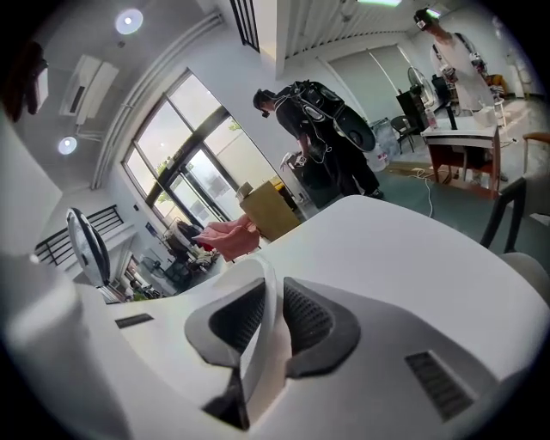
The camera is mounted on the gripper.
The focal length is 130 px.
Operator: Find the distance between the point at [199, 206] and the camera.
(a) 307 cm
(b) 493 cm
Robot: a
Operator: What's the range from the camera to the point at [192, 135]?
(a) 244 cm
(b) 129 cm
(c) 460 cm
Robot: a
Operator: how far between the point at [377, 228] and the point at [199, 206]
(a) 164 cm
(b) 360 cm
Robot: b
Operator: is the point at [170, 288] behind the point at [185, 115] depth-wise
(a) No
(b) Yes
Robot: b
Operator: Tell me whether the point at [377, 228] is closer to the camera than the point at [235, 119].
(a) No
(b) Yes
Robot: b
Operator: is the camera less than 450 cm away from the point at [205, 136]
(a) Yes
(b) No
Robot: a
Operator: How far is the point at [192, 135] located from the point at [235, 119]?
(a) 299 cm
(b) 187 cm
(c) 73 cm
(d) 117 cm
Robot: d
